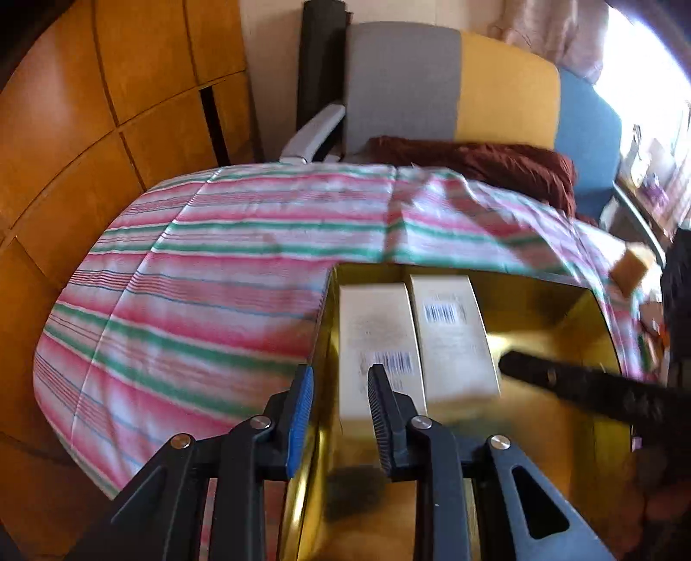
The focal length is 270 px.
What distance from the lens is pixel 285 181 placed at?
383 mm

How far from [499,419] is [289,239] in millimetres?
287

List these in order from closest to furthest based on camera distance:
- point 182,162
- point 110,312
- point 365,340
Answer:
point 365,340 < point 110,312 < point 182,162

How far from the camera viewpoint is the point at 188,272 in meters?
0.283

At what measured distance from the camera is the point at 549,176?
429 mm

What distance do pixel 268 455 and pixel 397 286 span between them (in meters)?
0.169

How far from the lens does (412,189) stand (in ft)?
1.116

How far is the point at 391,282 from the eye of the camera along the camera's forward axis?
21.0 centimetres

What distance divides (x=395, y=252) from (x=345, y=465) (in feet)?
0.689

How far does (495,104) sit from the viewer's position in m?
0.565

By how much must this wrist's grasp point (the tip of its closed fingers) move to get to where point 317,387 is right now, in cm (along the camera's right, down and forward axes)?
(-1.5, 2.5, 4.8)

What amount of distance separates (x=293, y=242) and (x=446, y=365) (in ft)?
0.719

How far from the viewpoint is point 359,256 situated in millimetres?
279

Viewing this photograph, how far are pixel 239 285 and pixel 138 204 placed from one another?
0.390m

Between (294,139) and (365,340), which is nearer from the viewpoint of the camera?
(365,340)

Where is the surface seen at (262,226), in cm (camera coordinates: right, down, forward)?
(-9.9, -9.7, 32.1)

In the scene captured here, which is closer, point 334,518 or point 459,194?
point 334,518

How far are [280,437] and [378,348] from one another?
0.099 metres

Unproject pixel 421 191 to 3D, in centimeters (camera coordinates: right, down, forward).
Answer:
(11.4, -15.3, 33.3)

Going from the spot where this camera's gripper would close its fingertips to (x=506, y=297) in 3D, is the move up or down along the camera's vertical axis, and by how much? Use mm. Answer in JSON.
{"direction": "up", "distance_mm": 40}

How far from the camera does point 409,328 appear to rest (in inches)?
6.65

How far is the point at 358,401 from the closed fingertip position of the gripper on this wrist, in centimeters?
2.8

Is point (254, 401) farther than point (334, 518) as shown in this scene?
Yes

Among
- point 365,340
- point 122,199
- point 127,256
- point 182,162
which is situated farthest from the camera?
point 182,162

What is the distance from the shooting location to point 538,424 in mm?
165

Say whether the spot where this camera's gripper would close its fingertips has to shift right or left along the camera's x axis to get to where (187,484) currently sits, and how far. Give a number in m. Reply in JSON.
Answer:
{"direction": "left", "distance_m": 0.040}

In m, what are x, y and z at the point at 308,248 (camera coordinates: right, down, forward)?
(-0.035, -0.060, 0.293)
